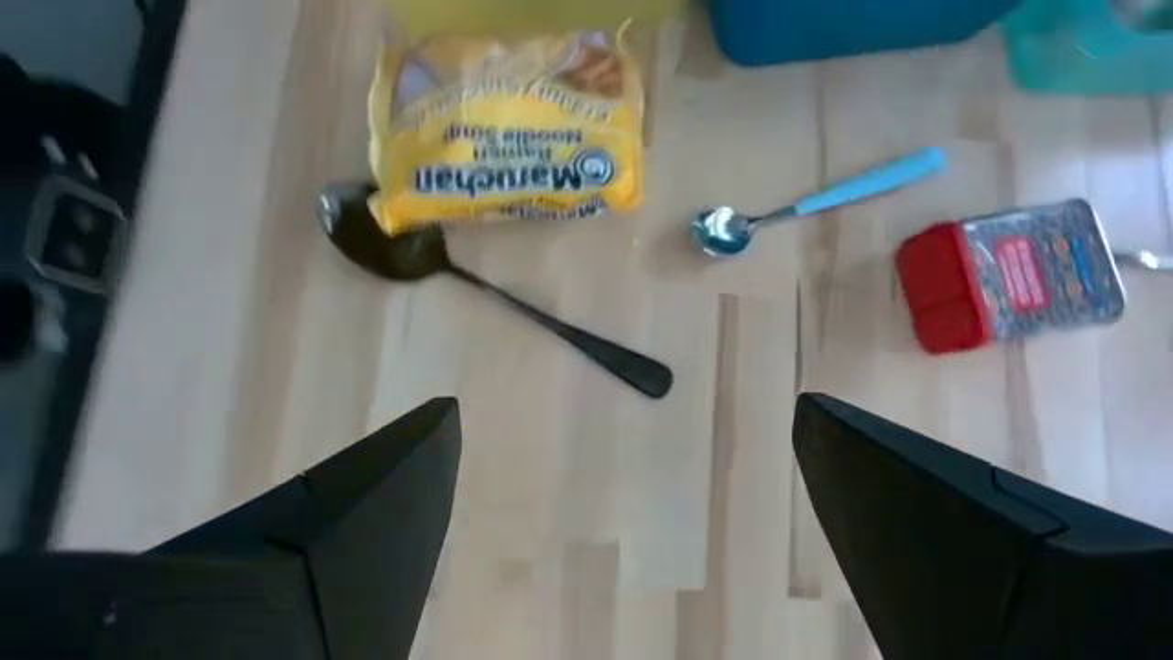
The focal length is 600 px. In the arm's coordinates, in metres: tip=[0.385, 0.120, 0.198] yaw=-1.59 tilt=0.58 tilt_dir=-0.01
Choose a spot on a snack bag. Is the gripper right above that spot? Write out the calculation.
Snack bag: at (506, 116)
Going straight down, the gripper lands at: (606, 448)
Error right in the image ≈ -0.049 m
Error up in the image ≈ 0.158 m
Image right, in the arm's axes = (cos(yaw), sin(yaw)) = (cos(-1.59), sin(-1.59)) = (-0.019, -1.000)
Image up, in the arm's axes = (-sin(yaw), cos(yaw)) = (1.000, -0.019)
Move = error right × image right + error up × image up = -0.049 × (-0.019, -1.000) + 0.158 × (1.000, -0.019) = (0.159, 0.046) m
New position = tip + move = (0.385, 0.120) + (0.159, 0.046) = (0.544, 0.166) m
Length of the move = √(0.159² + 0.046²) = 0.166 m
Lined up (within 0.02 m)? 0.166 ≥ 0.02, so no
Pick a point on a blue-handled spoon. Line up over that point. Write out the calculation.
Blue-handled spoon: at (723, 228)
Going straight down, the gripper lands at: (606, 448)
Error right in the image ≈ 0.063 m
Error up in the image ≈ 0.114 m
Image right, in the arm's axes = (cos(yaw), sin(yaw)) = (cos(-1.59), sin(-1.59)) = (-0.019, -1.000)
Image up, in the arm's axes = (-sin(yaw), cos(yaw)) = (1.000, -0.019)
Move = error right × image right + error up × image up = 0.063 × (-0.019, -1.000) + 0.114 × (1.000, -0.019) = (0.113, -0.065) m
New position = tip + move = (0.385, 0.120) + (0.113, -0.065) = (0.498, 0.055) m
Length of the move = √(0.113² + (-0.065)²) = 0.130 m
Already lined up (within 0.02 m)? 0.130 ≥ 0.02, so no
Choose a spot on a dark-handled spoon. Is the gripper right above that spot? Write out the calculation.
Dark-handled spoon: at (405, 257)
Going straight down, the gripper lands at: (606, 448)
Error right in the image ≈ -0.104 m
Error up in the image ≈ 0.097 m
Image right, in the arm's axes = (cos(yaw), sin(yaw)) = (cos(-1.59), sin(-1.59)) = (-0.019, -1.000)
Image up, in the arm's axes = (-sin(yaw), cos(yaw)) = (1.000, -0.019)
Move = error right × image right + error up × image up = -0.104 × (-0.019, -1.000) + 0.097 × (1.000, -0.019) = (0.099, 0.102) m
New position = tip + move = (0.385, 0.120) + (0.099, 0.102) = (0.484, 0.222) m
Length of the move = √(0.099² + 0.102²) = 0.142 m
Lined up (within 0.02 m)? 0.142 ≥ 0.02, so no
